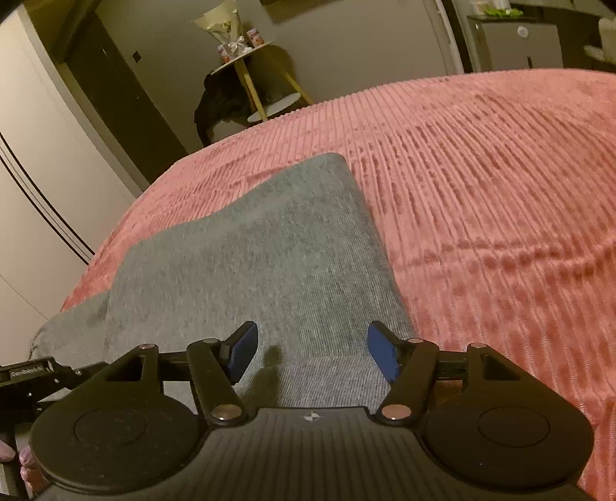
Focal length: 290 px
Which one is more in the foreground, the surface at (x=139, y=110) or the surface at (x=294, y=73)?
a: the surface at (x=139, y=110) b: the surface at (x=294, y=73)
b: the surface at (x=294, y=73)
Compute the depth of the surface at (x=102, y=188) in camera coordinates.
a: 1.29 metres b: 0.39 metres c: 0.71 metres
a: 1.29 metres
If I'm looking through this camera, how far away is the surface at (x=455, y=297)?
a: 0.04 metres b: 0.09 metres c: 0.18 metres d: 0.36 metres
c: 0.18 metres
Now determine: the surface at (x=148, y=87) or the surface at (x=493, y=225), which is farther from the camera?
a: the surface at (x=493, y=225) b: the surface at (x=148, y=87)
b: the surface at (x=148, y=87)
